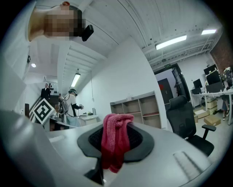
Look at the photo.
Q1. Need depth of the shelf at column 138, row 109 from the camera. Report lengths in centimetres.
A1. Depth: 92.8 cm.

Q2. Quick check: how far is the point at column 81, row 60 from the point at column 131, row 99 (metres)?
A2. approx 2.085 m

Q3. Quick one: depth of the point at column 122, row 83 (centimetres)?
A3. Depth: 118.5 cm.

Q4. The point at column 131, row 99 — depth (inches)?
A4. Close to 37.4 in.

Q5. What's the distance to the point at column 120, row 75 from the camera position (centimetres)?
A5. It's roughly 124.0 cm from the lens.

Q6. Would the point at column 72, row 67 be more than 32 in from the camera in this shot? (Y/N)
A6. Y

